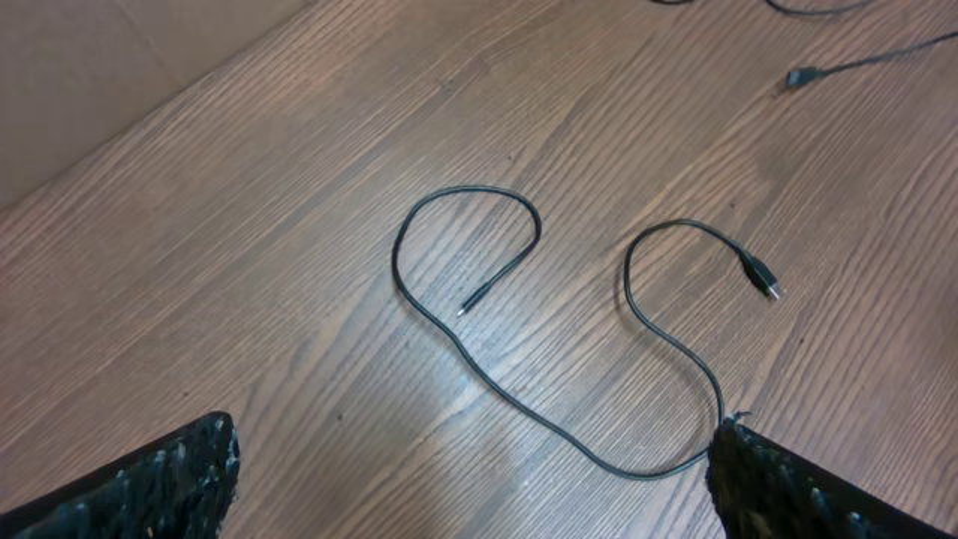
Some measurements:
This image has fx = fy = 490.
> In the left-right direction, how far is the small plug near (764, 279) from the fingers? A rough figure will do.
26 cm right.
> Tool tip moves 50 cm along its heading. Still short of the small plug near (764, 279) afterwards?
No.
